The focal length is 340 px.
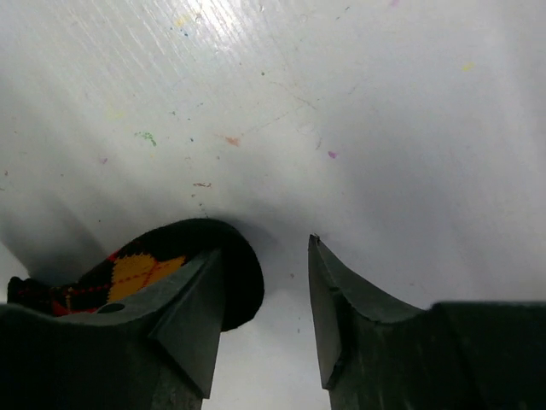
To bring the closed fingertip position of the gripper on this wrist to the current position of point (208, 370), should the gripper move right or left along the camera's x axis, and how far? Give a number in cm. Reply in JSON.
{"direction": "left", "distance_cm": 1.8}

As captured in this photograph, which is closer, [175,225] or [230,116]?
[230,116]

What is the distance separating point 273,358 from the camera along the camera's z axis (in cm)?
20.3

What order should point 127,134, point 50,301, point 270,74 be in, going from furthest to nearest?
point 50,301
point 127,134
point 270,74

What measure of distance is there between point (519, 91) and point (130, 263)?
0.564ft

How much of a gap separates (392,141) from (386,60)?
0.095 feet

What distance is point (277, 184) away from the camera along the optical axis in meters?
0.145

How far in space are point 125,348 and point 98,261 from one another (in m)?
0.164

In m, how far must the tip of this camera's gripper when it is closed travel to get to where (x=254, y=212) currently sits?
0.017

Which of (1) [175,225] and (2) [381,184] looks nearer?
(2) [381,184]

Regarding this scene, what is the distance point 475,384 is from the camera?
30 millimetres

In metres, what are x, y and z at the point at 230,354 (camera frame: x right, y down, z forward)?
(-0.031, 0.095, 0.211)

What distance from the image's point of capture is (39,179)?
175mm

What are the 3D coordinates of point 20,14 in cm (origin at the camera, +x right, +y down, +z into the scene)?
(-10.4, -7.6, 13.3)

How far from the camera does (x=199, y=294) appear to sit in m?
0.098

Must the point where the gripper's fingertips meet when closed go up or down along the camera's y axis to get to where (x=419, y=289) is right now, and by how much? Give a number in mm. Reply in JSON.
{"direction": "down", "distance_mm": 21}

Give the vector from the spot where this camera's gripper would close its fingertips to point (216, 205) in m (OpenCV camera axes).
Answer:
(-0.025, -0.017, 0.009)

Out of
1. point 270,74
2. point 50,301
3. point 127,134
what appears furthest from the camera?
point 50,301

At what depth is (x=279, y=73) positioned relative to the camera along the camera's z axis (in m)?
0.123

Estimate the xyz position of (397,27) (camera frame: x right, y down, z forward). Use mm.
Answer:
(38, -57, 108)

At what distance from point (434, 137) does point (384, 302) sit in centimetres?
7.1

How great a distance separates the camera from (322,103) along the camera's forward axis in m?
0.125

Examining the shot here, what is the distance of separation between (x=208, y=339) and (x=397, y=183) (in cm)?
9.1

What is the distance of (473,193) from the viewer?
0.420ft

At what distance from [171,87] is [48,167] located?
0.287ft

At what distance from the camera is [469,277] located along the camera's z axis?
0.146 m

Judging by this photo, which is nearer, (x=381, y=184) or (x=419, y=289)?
(x=381, y=184)
